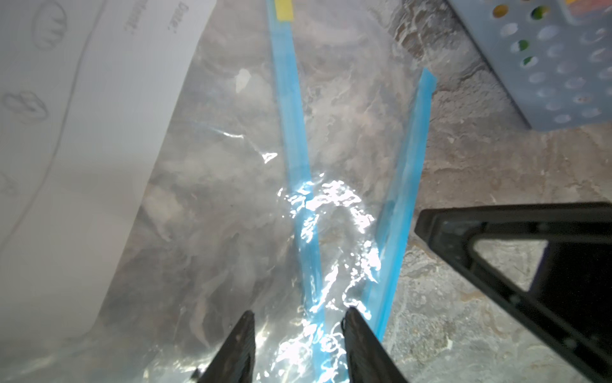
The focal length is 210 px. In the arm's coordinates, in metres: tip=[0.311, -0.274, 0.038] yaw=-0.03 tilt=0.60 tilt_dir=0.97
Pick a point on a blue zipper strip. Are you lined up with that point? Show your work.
Blue zipper strip: at (281, 35)
Spot straight below the gripper: (284, 294)
Error right in the picture: about -0.003 m
Error up in the picture: about 0.134 m
Picture right, in the arm's axes = (cos(yaw), sin(yaw)) = (cos(-0.03), sin(-0.03)) = (1.000, -0.030)
Picture up, in the arm's axes = (-sin(yaw), cos(yaw)) = (0.030, 1.000)
Move = error right * picture right + error up * picture up = -0.003 * (1.000, -0.030) + 0.134 * (0.030, 1.000) = (0.001, 0.134) m
Goal = tip + move = (0.311, -0.274) + (0.001, 0.134) = (0.312, -0.140) m
Length of the move = sqrt(0.001^2 + 0.134^2) = 0.134 m
Lined up (within 0.02 m)? 0.134 >= 0.02, so no
